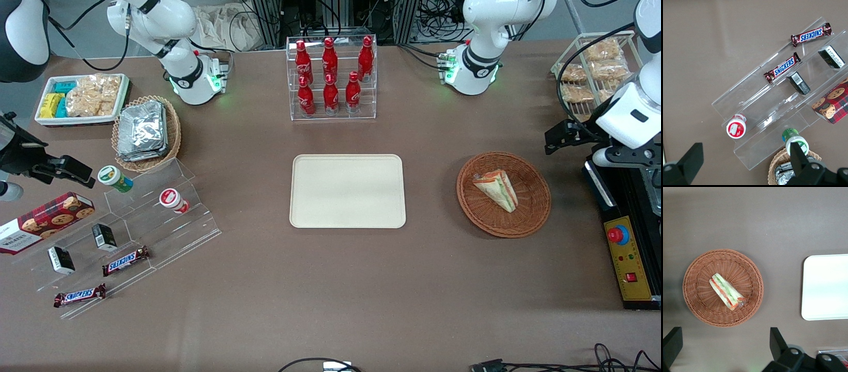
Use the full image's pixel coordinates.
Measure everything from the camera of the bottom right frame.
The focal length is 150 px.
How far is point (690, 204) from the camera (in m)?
0.530
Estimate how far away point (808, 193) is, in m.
0.520
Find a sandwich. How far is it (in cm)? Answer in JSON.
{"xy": [727, 292], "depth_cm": 50.0}
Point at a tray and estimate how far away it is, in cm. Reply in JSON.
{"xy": [832, 287], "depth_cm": 59.0}
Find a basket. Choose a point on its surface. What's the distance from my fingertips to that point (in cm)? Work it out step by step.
Where the fingertips would meet: pixel (727, 329), depth: about 16.3 cm
Basket: pixel (699, 299), depth: about 59.1 cm
Ahead = object depth - fingertip depth = 59.1 - 16.3 = 42.8 cm
Right of the fingertips: about -14.2 cm
Down from the fingertips: about 1.8 cm
Distance = sqrt(ahead^2 + right^2 + down^2) = sqrt(42.8^2 + (-14.2)^2 + 1.8^2) = 45.1 cm
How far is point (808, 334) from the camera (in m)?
0.638
